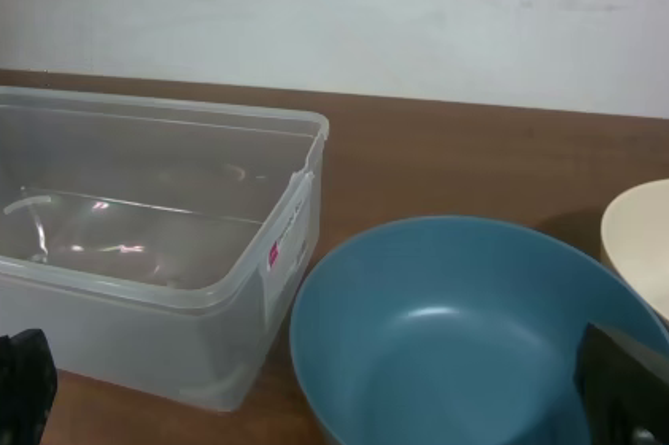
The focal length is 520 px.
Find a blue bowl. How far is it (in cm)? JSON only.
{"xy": [445, 307], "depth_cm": 31.3}
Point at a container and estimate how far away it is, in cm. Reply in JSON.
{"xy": [118, 231], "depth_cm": 41.9}
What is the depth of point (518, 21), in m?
0.544
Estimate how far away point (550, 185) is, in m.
0.450
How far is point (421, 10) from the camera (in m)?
0.568
